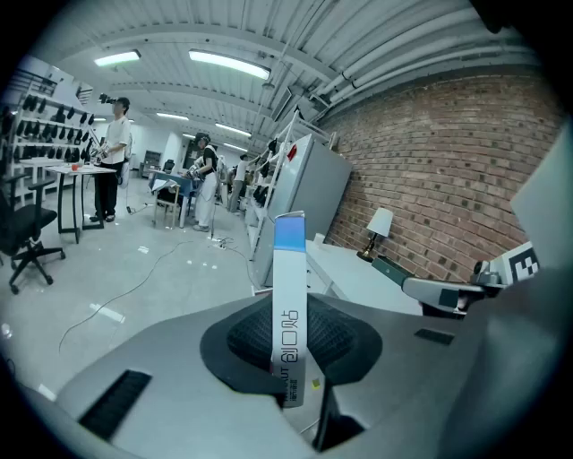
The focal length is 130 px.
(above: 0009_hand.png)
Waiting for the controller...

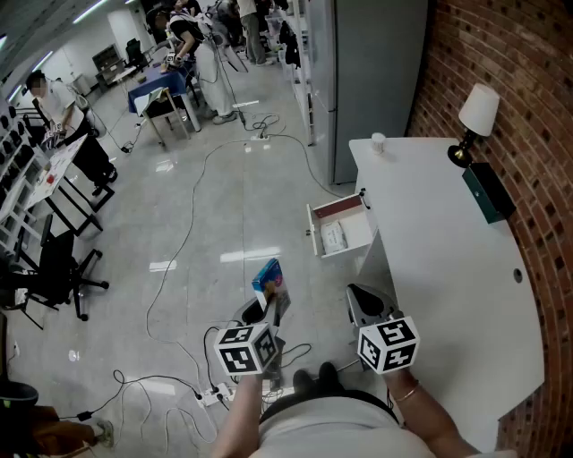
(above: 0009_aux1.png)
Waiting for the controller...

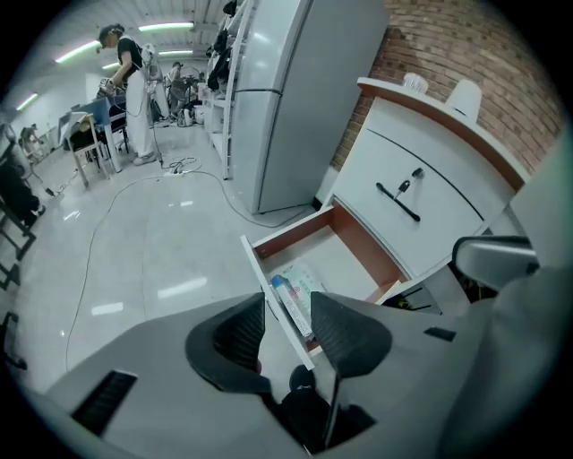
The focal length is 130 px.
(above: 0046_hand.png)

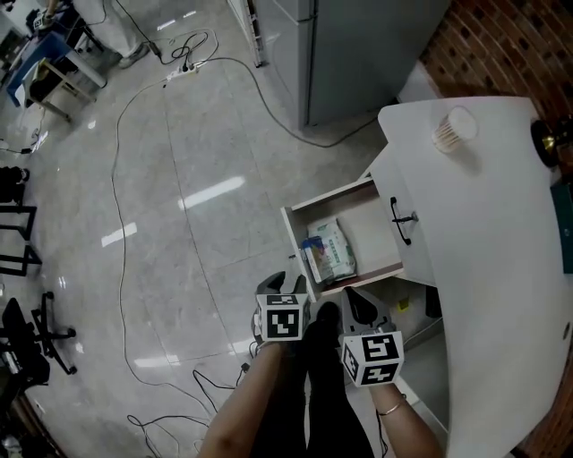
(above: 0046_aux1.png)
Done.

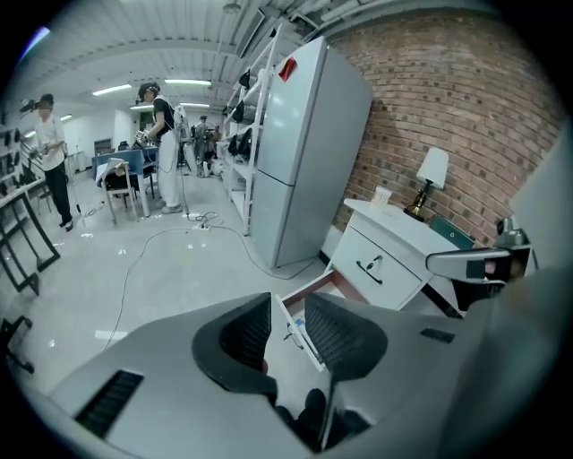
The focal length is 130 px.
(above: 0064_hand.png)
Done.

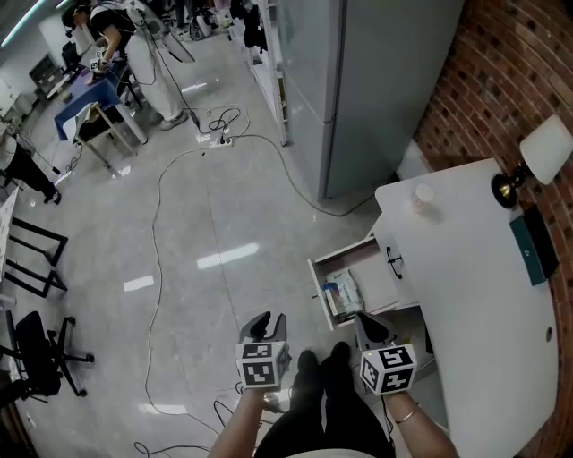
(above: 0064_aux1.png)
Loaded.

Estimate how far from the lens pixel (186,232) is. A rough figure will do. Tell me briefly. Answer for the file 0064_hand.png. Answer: I'd say 130 centimetres.
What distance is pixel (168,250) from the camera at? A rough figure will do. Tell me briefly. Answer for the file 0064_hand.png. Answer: 102 centimetres, roughly.
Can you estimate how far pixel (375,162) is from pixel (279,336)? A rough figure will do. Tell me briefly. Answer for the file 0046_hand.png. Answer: It's about 71 centimetres.
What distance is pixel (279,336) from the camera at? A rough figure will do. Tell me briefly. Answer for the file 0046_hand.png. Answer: 49 centimetres from the camera.
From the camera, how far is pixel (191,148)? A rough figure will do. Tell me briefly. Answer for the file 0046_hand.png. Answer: Approximately 151 centimetres.
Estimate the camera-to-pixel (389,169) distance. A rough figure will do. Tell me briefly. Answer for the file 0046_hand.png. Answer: Looks like 25 centimetres.
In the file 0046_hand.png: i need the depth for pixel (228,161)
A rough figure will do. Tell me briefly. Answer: I'd estimate 106 centimetres.
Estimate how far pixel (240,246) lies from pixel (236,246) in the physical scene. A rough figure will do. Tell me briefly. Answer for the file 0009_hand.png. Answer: Around 6 centimetres.
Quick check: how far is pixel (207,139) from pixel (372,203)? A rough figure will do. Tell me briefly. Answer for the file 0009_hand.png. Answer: 248 centimetres
